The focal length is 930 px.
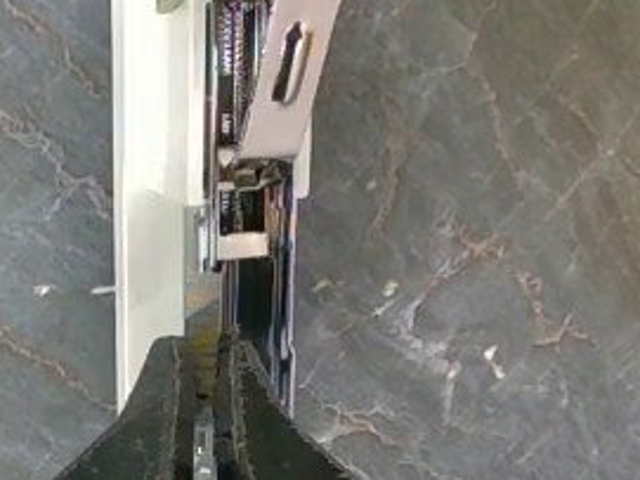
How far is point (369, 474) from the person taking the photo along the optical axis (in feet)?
0.690

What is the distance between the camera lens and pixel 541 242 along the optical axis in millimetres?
209

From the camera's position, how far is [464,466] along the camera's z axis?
22.0 cm

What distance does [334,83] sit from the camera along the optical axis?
180 mm

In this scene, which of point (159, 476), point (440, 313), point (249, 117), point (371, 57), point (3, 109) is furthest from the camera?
point (440, 313)

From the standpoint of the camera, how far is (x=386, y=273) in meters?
0.196

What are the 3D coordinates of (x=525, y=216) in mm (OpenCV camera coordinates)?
(44, -5, 205)

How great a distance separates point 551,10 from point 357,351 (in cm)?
8.0

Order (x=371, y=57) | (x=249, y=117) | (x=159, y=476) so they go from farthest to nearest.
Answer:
(x=371, y=57) → (x=249, y=117) → (x=159, y=476)

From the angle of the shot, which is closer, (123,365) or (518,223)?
(123,365)

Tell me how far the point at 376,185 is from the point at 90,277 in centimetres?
6.0

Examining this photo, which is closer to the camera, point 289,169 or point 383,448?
point 289,169

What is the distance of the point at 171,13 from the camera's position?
0.451 ft

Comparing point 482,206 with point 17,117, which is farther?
point 482,206

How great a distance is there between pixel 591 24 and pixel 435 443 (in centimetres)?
9.7

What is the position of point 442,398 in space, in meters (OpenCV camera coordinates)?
(0.027, 0.036, 0.212)

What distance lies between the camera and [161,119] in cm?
14.3

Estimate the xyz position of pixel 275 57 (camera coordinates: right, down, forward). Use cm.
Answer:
(-0.6, -2.5, 12.7)

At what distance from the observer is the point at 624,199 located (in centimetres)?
21.4

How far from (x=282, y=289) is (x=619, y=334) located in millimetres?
103

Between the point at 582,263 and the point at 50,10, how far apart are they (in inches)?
5.07

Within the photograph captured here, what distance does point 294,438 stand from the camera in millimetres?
102

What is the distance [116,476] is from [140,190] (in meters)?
0.069
